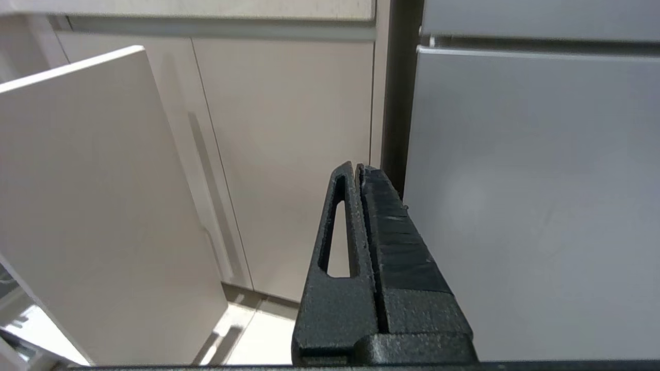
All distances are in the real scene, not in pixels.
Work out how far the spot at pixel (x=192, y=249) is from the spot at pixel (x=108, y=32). Approximately 44.0 centimetres.
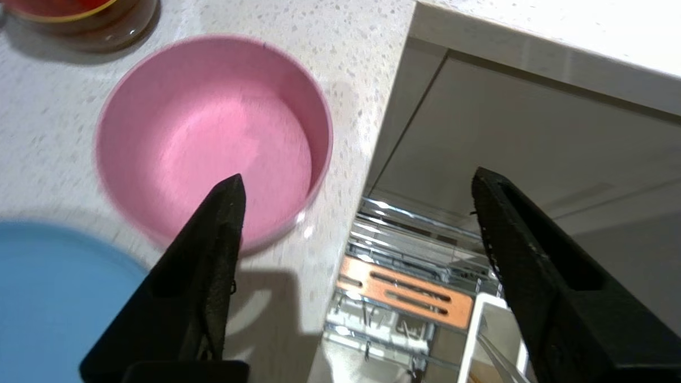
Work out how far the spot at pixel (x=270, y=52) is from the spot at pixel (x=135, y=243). Approximately 14.3 centimetres.
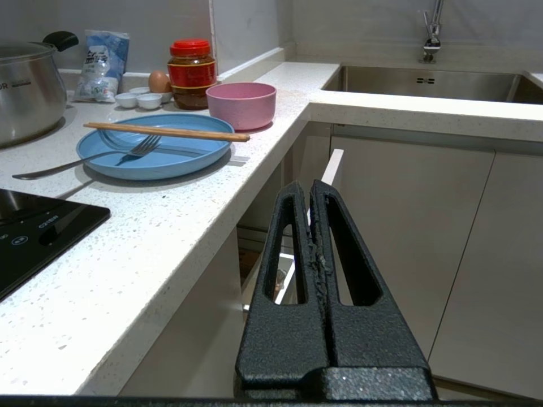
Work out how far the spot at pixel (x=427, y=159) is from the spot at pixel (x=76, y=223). Approximately 64.3 centimetres.
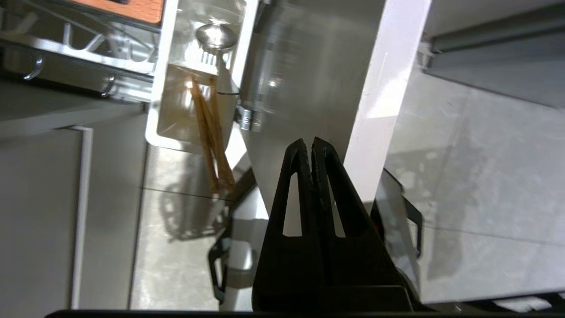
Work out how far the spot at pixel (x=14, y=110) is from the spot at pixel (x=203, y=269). Approximately 81.7 centimetres.
